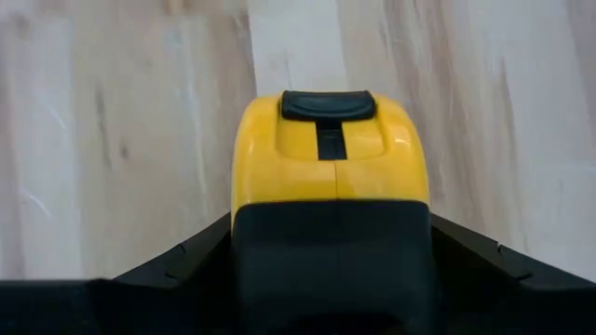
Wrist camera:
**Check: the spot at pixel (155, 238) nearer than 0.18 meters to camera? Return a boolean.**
true

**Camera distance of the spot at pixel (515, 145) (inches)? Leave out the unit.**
6.3

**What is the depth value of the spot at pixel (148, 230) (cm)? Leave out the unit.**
14.1

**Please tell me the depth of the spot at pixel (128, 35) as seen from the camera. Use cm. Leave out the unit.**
15.0

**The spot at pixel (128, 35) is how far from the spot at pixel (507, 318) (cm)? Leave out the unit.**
18.2

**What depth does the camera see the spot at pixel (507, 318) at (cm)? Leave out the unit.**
6.1

